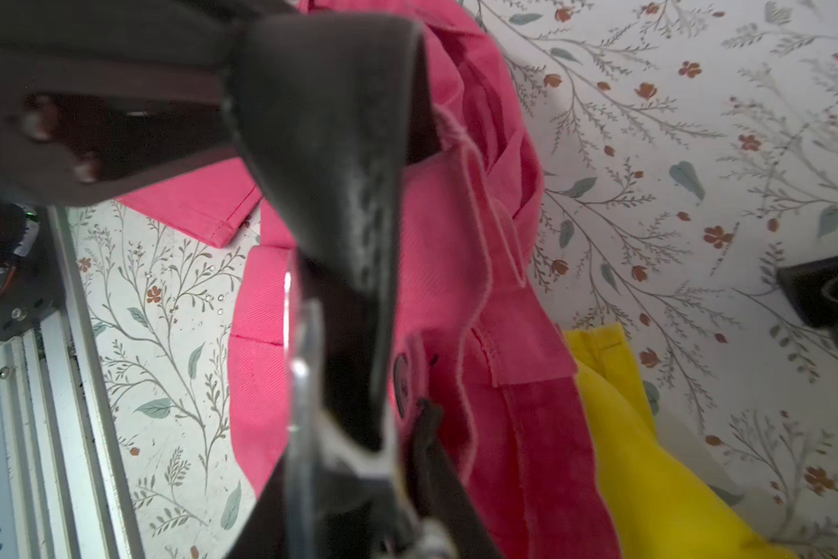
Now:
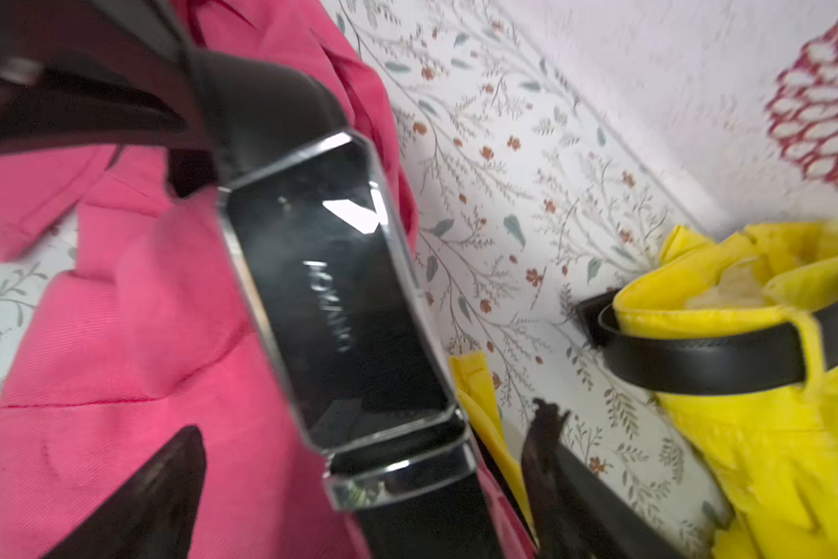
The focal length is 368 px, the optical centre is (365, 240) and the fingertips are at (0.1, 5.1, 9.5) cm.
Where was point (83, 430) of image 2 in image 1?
[271, 360]
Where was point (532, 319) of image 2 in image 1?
[712, 288]
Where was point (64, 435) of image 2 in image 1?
[261, 362]
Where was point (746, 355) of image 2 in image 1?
out of view
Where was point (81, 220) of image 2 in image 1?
[262, 214]
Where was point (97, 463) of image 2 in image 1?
[278, 384]
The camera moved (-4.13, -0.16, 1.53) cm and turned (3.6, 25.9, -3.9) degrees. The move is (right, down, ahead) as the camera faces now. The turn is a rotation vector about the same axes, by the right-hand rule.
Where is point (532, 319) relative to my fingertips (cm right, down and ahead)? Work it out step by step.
Match in image 1: (712, 288)
Lens distortion: small
Corrected for the turn = (712, 288) rotated by (-3.6, -25.9, 3.9) degrees = (479, 311)
Shift in x = 479 - 532 = -53 px
Pixels from centre = 479 - 365 = 114 px
Depth = (focal length * move right - pixels from centre * move ahead) / shift = (368 * (-4.13) - 114 * 1.53) / (-53) = (-1519.84 - 174.42) / (-53) = -1694.26 / (-53) = 32.0 cm
Right of the camera: about 14.5 cm
Down from the camera: about 6.4 cm
From the fingertips = (right, down, depth) - fingertips = (14.5, 6.4, 32.0) - (0.1, 5.1, 9.5) = (14.4, 1.3, 22.5) cm
Between the fingers? no
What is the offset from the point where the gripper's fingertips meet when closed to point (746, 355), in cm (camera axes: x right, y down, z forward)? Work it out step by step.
Match in image 1: out of view, so can't triangulate
Estimated depth: about 22.3 cm
Right of the camera: about 23.2 cm
Down from the camera: about 6.5 cm
From the fingertips = (right, down, depth) - fingertips = (23.2, 6.5, 22.3) - (0.1, 5.1, 9.5) = (23.1, 1.4, 12.8) cm
Between the fingers? no
